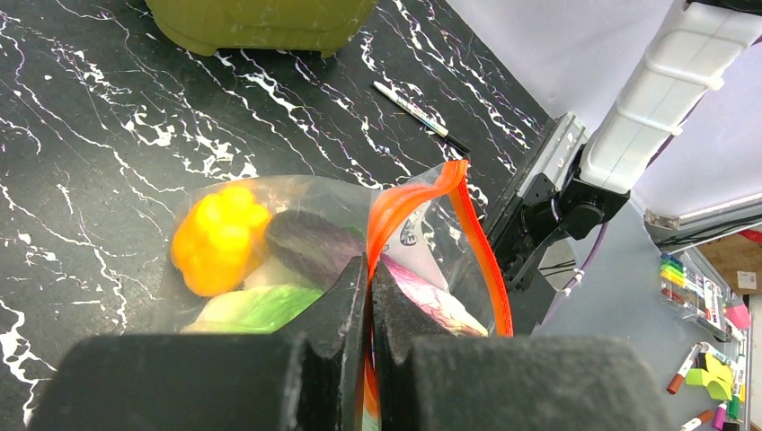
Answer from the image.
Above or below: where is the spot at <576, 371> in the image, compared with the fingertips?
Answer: below
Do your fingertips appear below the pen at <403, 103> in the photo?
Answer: yes
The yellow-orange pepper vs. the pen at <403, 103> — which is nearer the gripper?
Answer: the yellow-orange pepper
